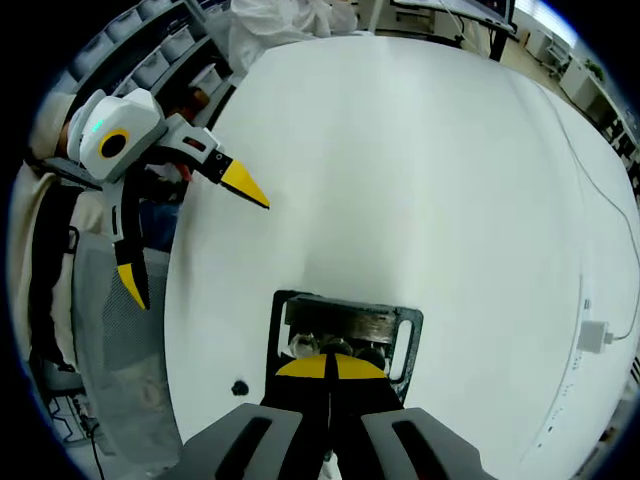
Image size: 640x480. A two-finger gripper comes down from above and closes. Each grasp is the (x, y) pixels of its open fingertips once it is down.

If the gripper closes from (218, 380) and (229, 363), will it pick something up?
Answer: No

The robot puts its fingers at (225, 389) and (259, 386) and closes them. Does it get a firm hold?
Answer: Yes

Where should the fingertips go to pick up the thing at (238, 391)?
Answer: [[235, 396], [246, 379]]

